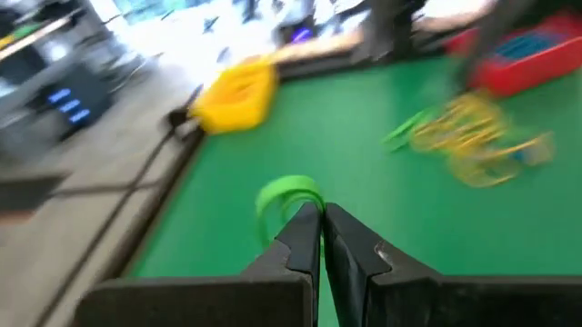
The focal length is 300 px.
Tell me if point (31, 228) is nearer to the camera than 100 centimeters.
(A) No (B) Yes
A
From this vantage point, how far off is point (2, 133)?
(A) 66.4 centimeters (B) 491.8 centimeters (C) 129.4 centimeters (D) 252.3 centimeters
D
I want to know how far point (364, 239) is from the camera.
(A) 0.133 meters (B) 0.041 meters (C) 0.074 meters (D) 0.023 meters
C
